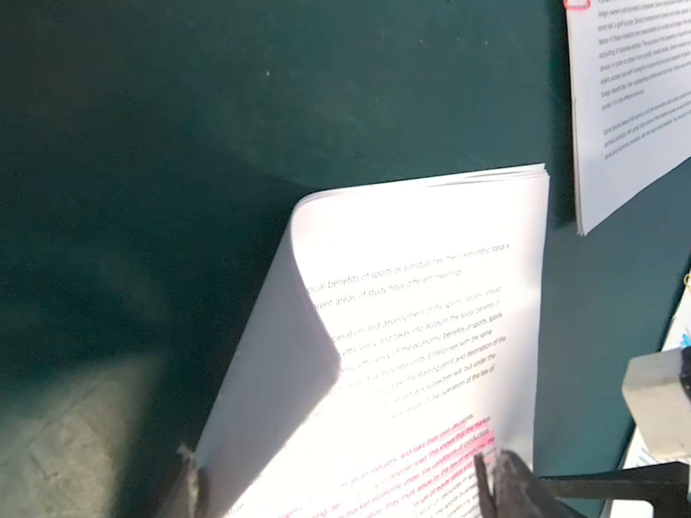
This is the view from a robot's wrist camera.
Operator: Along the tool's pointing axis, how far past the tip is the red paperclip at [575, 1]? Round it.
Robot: Roughly 17 cm
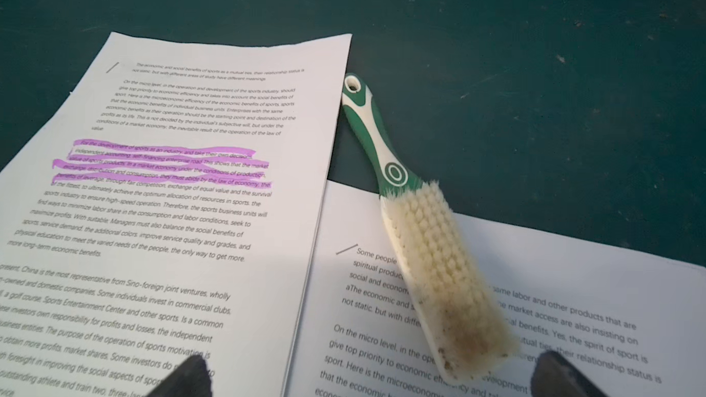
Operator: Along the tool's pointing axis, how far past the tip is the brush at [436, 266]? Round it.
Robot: Roughly 6 cm
